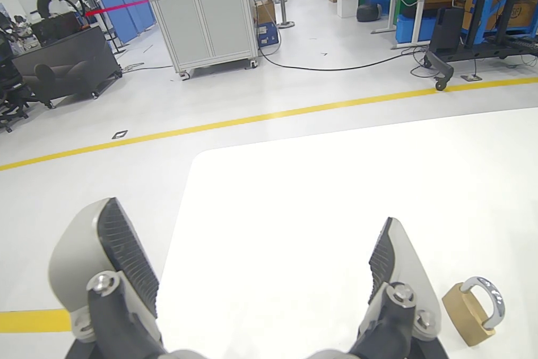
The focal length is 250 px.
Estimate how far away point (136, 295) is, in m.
0.086
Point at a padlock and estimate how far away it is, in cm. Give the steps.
Location: (476, 312)
Edges: (463, 282), (491, 336)
Apparent size = √((491 − 463)² + (336 − 282)²) = 61 px
Physical size ≈ 4.5 cm
Distance from the camera = focal length × physical size ÷ apparent size = 250 × 4.5 ÷ 61 = 18.4 cm
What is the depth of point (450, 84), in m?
1.853
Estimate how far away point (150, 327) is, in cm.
8.4
